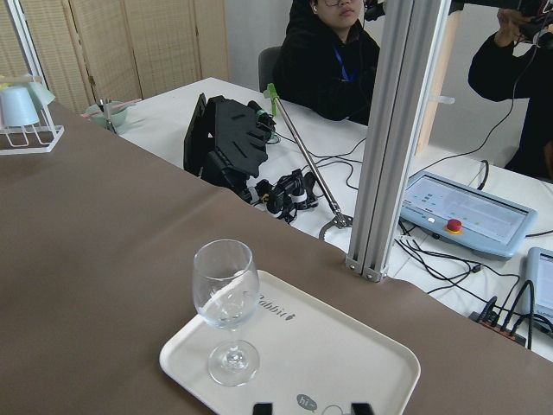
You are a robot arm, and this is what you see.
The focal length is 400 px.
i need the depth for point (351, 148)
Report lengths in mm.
1275mm from the camera.
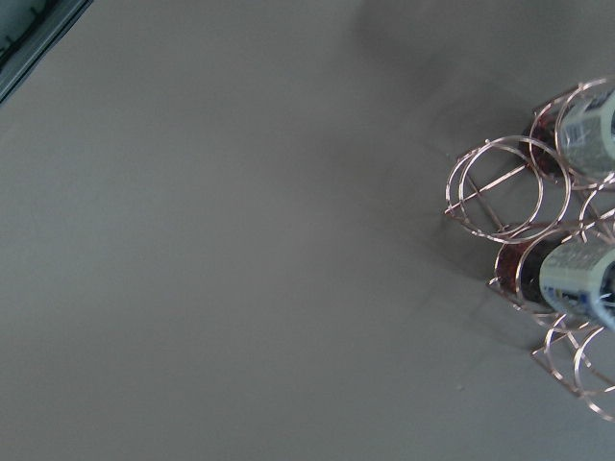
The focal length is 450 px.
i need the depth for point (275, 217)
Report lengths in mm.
472mm from the camera.
